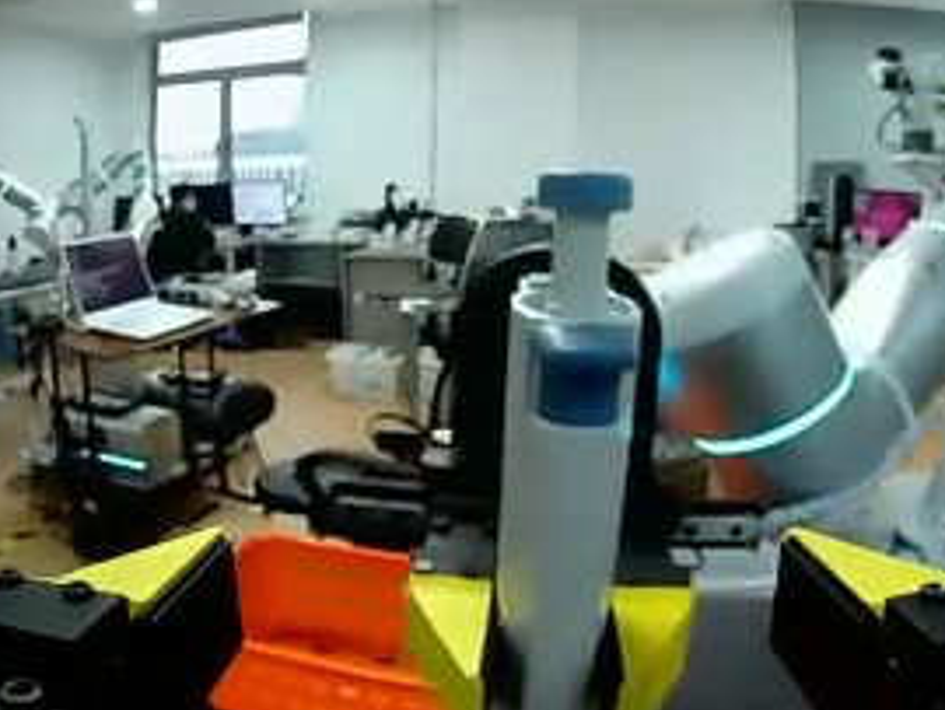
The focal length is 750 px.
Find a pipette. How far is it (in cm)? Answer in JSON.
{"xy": [558, 480], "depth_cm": 13.3}
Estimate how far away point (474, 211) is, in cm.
532.0
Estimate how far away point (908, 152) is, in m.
1.973
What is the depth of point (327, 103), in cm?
556.1
